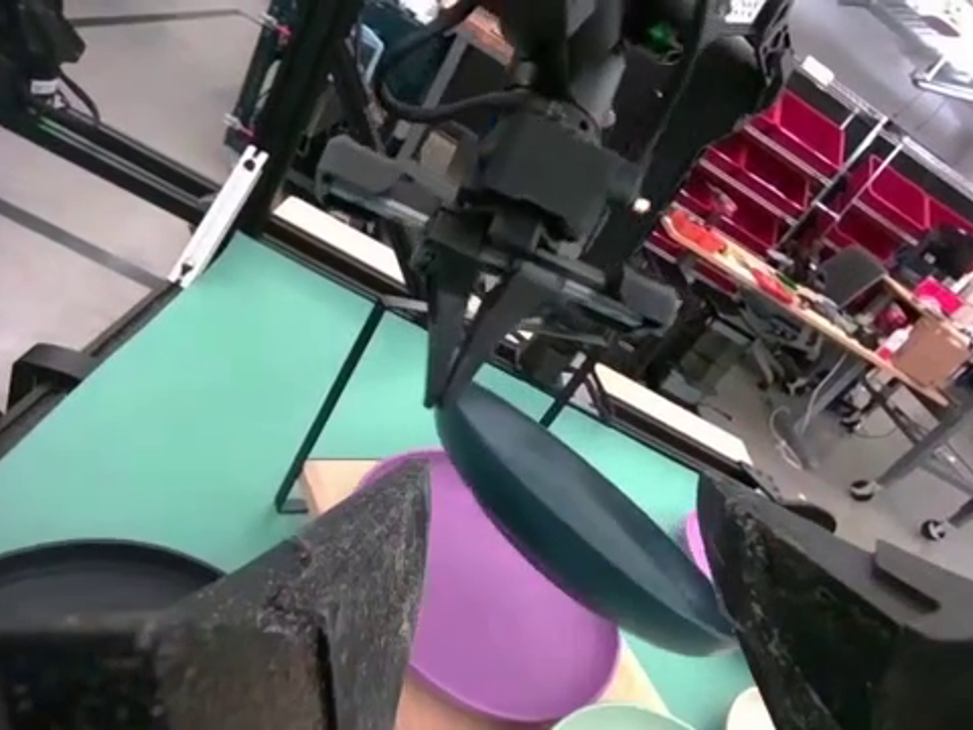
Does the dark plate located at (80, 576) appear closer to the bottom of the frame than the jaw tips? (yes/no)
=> yes
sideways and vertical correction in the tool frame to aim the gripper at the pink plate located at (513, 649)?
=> 0.001 meters right, 0.231 meters down
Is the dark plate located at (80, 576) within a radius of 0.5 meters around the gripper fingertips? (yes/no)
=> yes
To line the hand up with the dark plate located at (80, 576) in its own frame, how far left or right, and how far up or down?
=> 0.220 meters left, 0.159 meters down
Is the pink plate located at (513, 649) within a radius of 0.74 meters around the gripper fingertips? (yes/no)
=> yes
